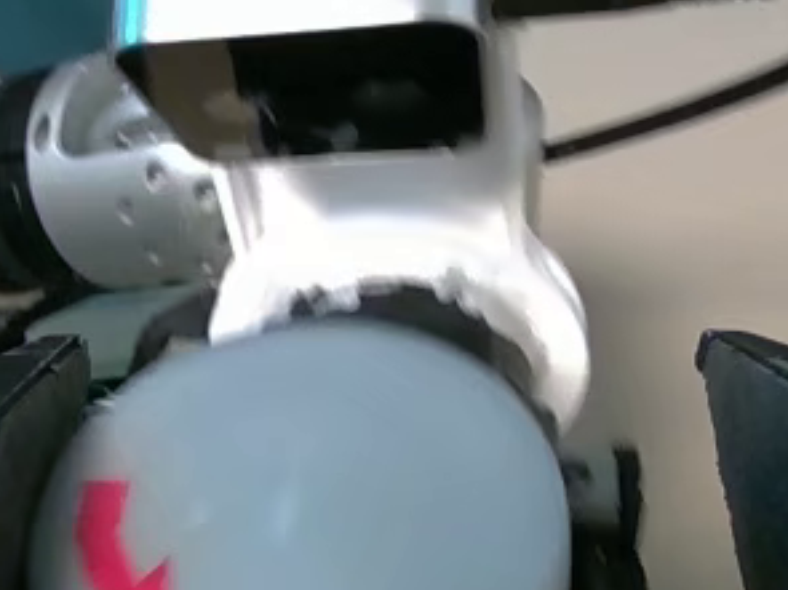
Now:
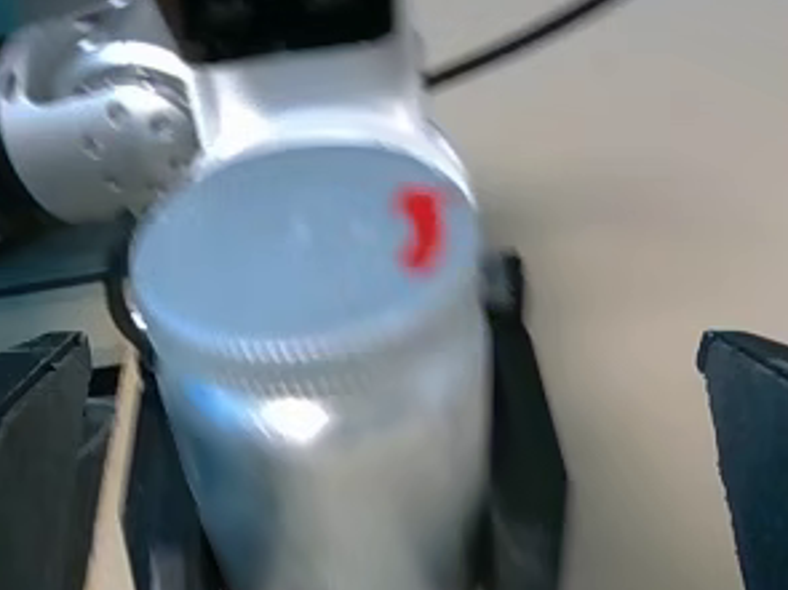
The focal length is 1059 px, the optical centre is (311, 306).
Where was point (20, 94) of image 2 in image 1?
[51, 143]
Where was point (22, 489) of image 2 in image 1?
on the gripper
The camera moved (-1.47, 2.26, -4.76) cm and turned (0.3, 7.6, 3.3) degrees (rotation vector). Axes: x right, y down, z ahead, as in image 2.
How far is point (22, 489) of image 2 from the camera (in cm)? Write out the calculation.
Match in image 1: it moves with the camera, so can't triangulate
Depth ≈ 10.2 cm
